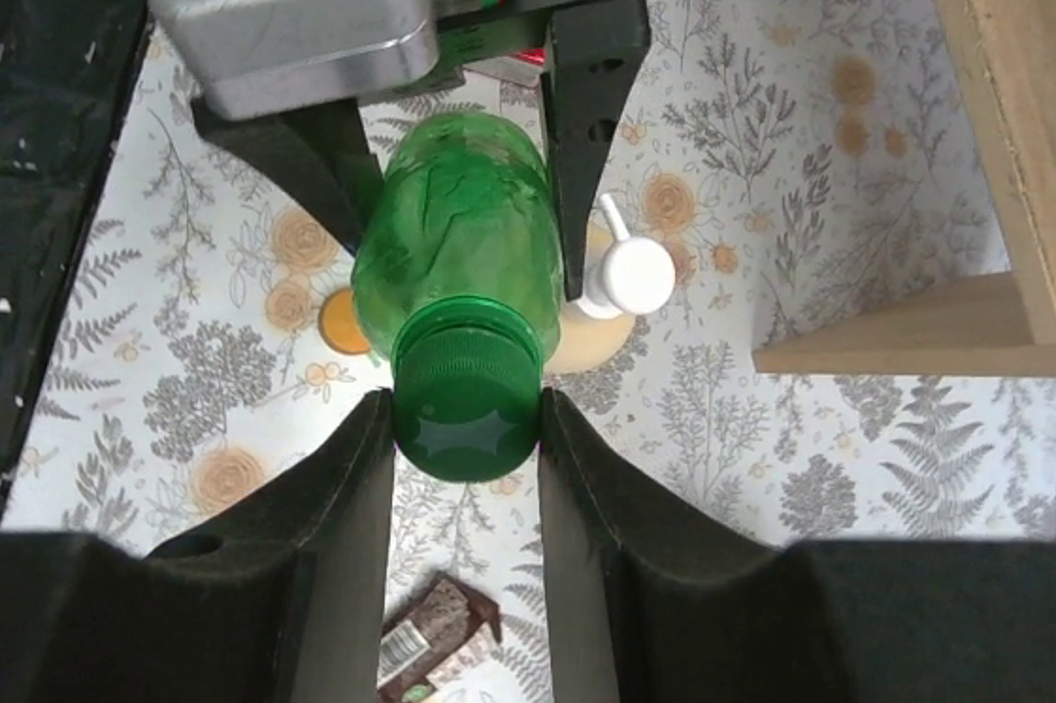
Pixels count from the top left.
**Which is larger in real life: the green cap at (468,353) or the translucent green plastic bottle?**
The translucent green plastic bottle

**With respect to the translucent green plastic bottle at (457,268), what is the relative position of the green cap at (468,353) along the camera's left/right, up/down and forward/back axes? Use centimetres.**
0.3 centimeters right, then 1.8 centimeters down, then 3.2 centimeters back

